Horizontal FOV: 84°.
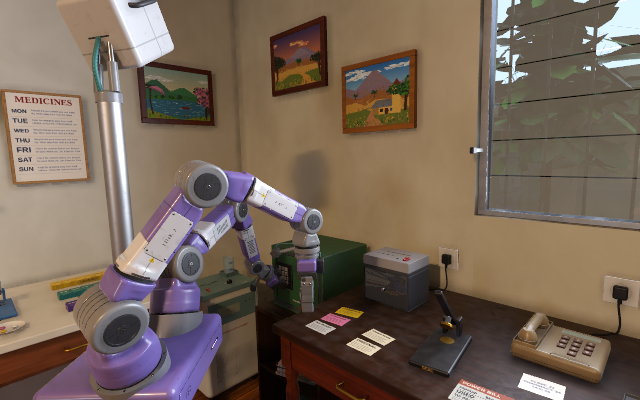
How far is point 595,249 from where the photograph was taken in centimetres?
113.3

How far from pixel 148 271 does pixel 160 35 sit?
587 millimetres

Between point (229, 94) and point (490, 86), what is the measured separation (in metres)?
1.643

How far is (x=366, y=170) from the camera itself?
1733 mm

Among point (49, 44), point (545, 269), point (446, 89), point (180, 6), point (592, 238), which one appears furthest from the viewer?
point (180, 6)

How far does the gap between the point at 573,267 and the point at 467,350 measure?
1.596ft

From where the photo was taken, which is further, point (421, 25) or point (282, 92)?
point (282, 92)

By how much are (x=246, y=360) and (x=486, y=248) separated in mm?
1487

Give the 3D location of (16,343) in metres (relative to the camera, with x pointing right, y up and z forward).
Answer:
(-0.975, -0.461, 1.150)

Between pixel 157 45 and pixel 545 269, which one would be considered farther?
pixel 545 269

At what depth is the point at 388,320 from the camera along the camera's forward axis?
1225 mm

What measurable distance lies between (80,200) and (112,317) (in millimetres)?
1431

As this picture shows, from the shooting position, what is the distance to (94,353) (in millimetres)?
729

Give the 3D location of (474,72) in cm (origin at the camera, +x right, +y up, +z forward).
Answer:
(57.5, 47.5, 133.4)

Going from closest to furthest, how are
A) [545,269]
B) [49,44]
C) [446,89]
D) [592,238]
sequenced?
[592,238] < [545,269] < [446,89] < [49,44]

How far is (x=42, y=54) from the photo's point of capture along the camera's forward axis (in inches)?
65.92

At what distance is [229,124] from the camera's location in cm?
239.6

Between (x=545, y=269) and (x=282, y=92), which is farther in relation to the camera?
(x=282, y=92)

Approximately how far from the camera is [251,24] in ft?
7.353

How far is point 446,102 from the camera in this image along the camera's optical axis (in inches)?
55.92

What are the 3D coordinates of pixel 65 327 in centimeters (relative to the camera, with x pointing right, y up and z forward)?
(-88.3, -44.2, 124.2)

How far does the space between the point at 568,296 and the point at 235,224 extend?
3.901 feet

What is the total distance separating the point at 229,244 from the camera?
8.072ft
